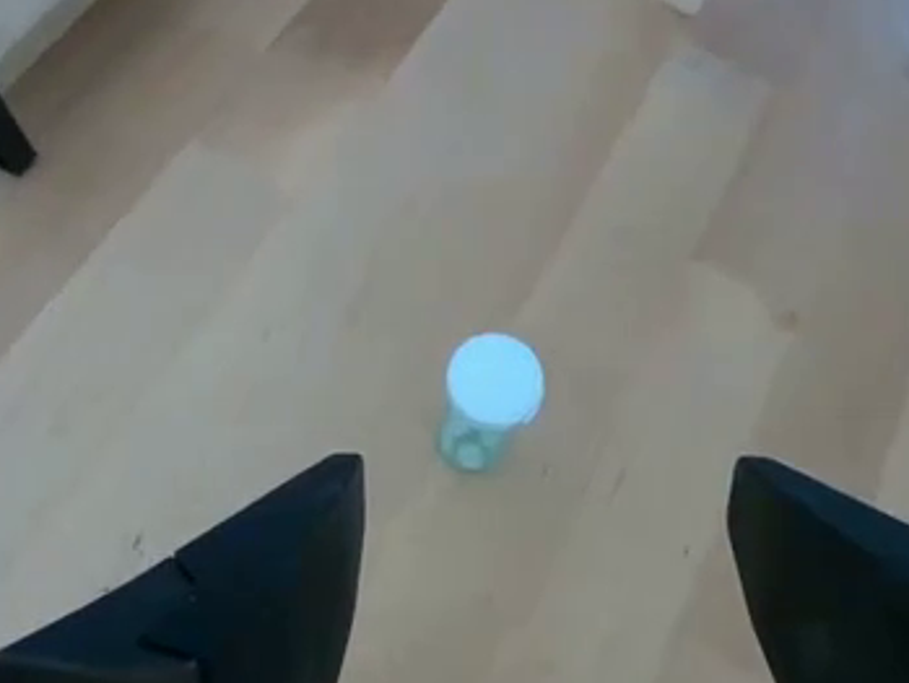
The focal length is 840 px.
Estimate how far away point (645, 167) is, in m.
0.337
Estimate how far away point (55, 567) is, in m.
0.253
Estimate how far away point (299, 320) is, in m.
0.294
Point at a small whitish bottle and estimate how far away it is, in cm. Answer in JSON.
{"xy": [494, 375], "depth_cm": 22.9}
